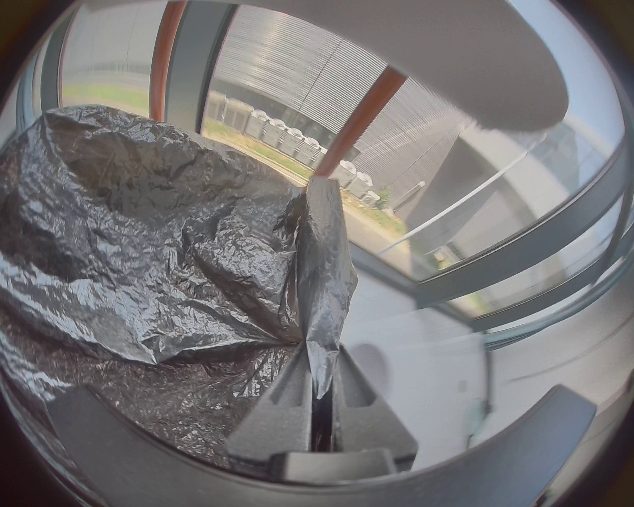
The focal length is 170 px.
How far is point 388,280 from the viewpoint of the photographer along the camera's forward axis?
0.941 meters

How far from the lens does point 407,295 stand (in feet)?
3.361

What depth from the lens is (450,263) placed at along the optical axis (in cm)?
83.0

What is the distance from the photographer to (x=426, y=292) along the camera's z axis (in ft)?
3.215
